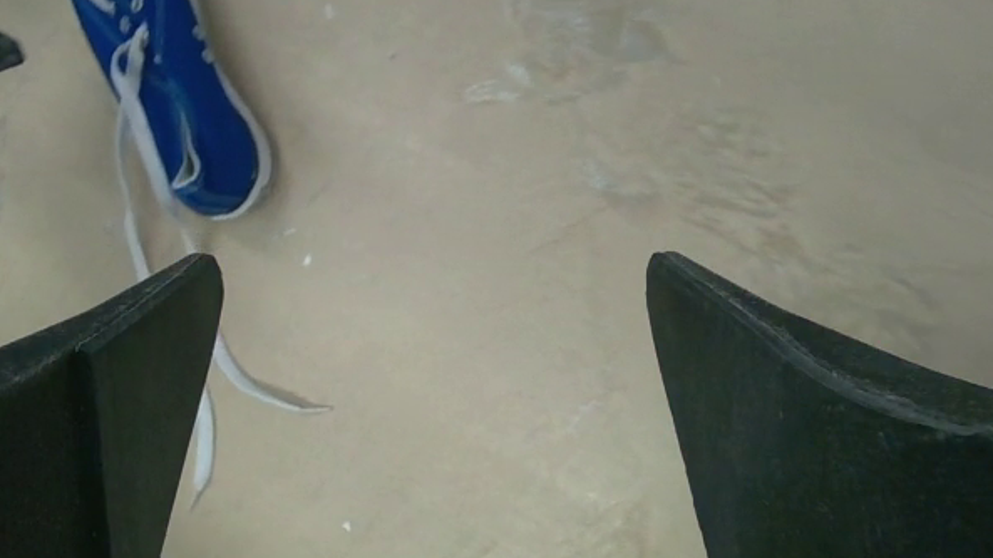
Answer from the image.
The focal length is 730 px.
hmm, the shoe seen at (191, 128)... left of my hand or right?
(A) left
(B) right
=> (A)
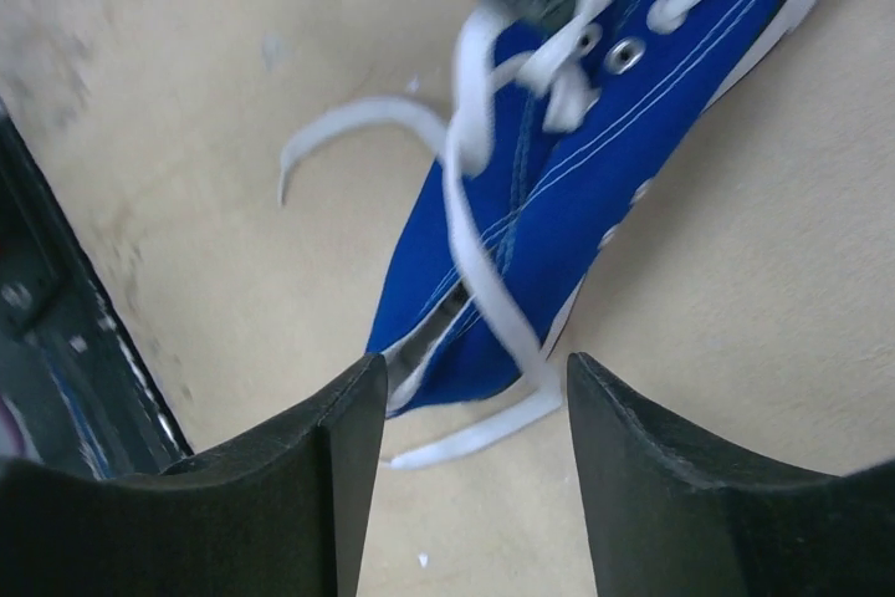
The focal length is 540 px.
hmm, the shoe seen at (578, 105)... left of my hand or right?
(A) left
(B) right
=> (B)
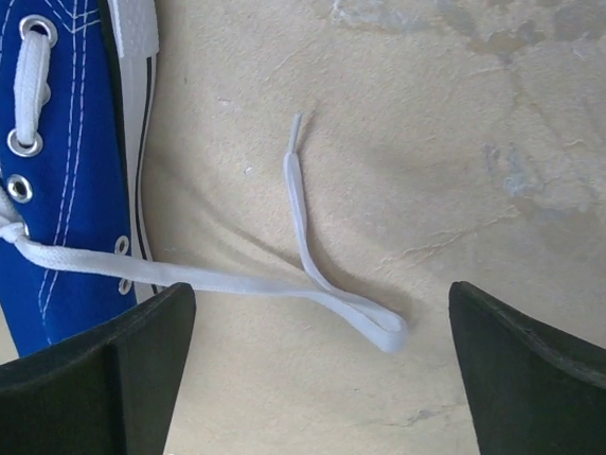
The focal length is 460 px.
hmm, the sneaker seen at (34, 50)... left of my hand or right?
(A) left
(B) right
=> (A)
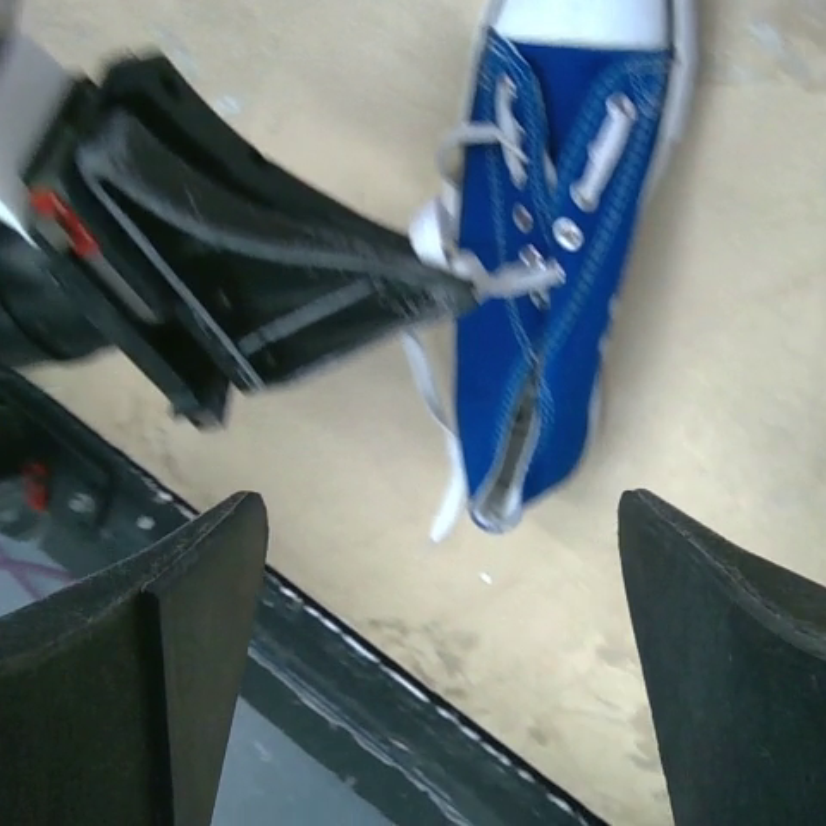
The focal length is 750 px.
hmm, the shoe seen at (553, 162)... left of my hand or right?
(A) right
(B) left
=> (A)
